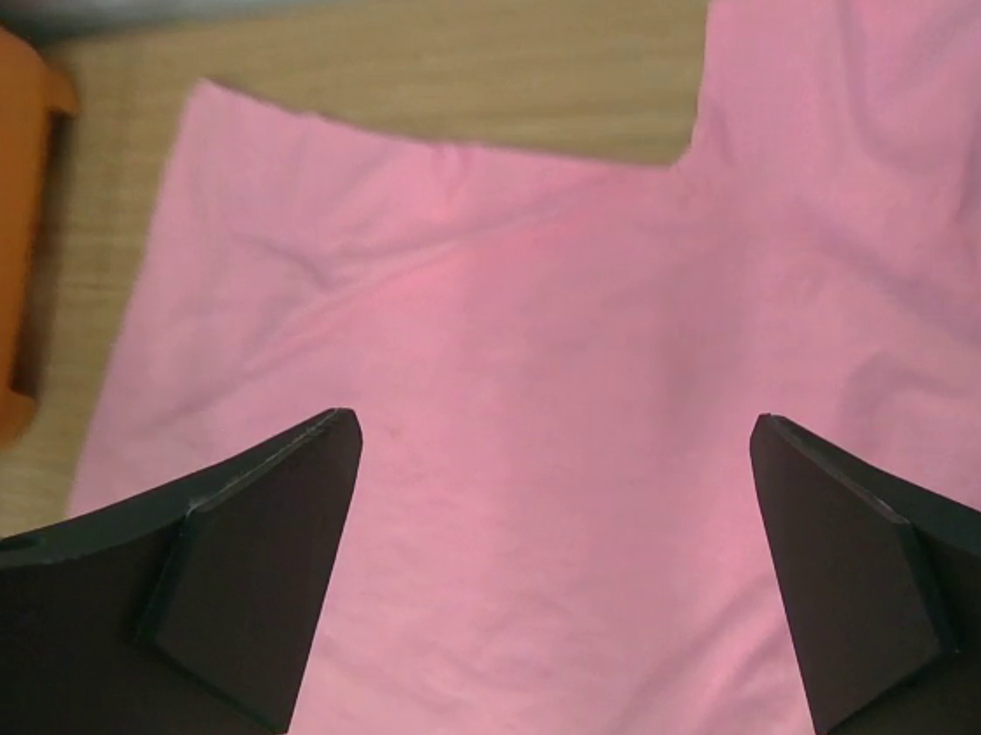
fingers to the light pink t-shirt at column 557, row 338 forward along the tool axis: 174 millimeters
